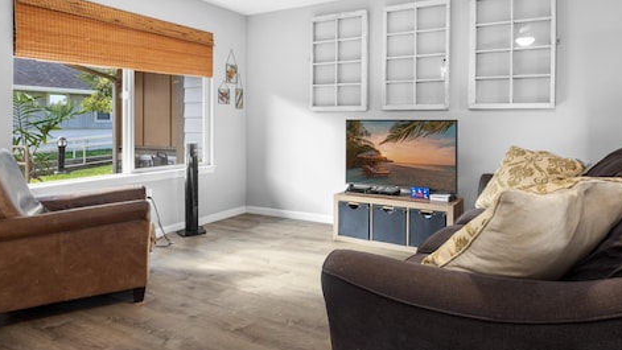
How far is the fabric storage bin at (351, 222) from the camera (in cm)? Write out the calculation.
Edges: (353, 202), (353, 238)
Actual span ≈ 33.6 cm
Span in the image = 238 − 202 = 36 px
Focal length ≈ 410 px
Depth = focal length × actual span ÷ span in the image = 410 × 33.6 ÷ 36 = 382.7 cm
